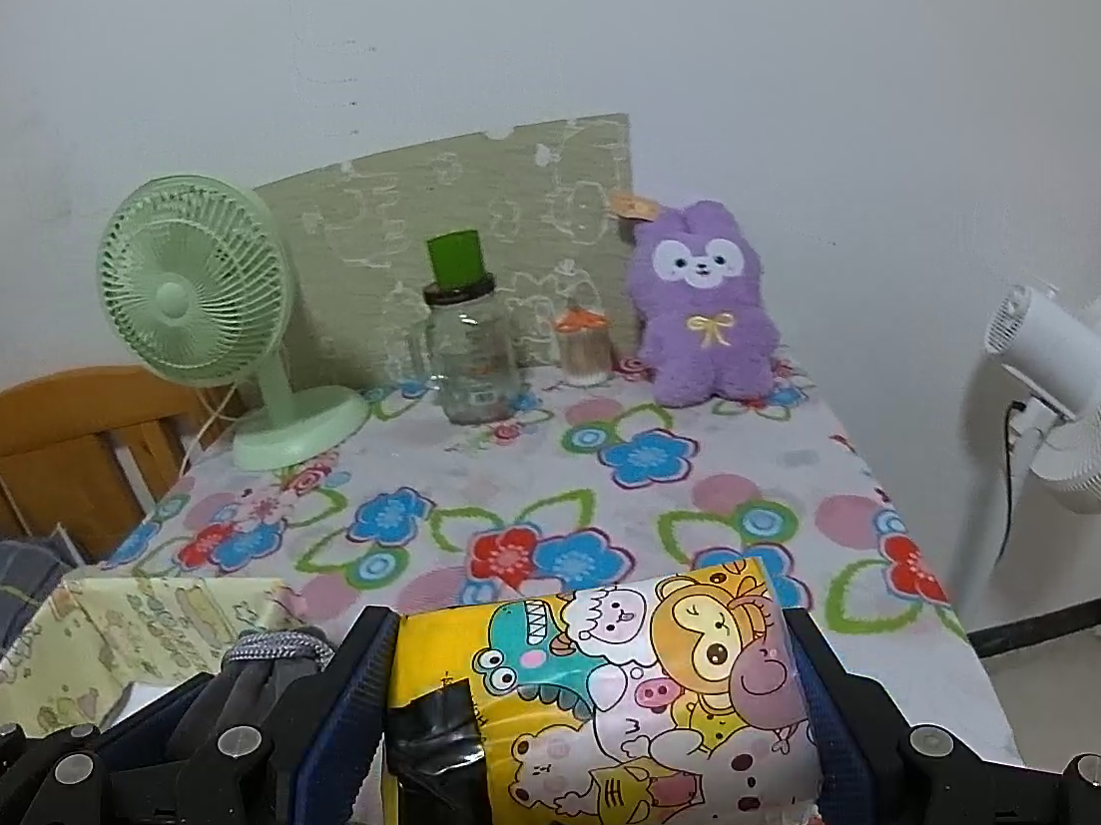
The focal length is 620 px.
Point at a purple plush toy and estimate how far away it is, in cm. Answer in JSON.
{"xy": [709, 339], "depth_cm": 56.7}
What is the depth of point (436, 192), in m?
0.64
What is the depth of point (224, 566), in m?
0.46
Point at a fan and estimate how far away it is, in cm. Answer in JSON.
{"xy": [193, 267], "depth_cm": 44.5}
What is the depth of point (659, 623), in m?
0.11
